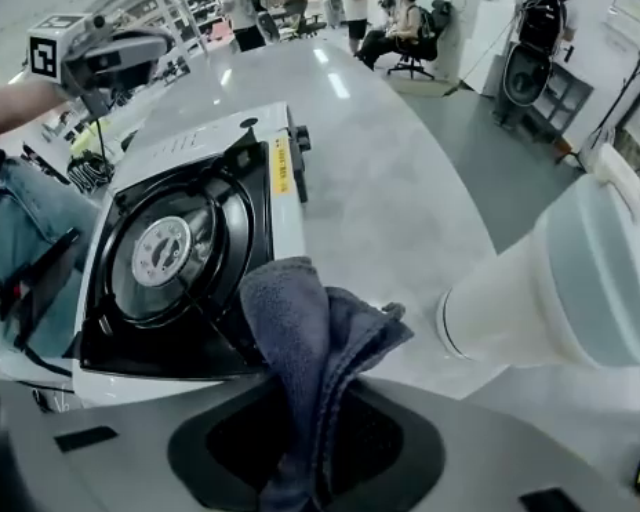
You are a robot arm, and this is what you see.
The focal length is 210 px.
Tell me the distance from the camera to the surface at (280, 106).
22.9 cm
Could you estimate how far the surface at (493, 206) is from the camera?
108.7 cm
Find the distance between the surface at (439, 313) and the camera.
17.9 cm
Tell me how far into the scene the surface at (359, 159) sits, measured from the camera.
28.9 cm
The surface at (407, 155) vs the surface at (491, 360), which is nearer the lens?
The surface at (491, 360)
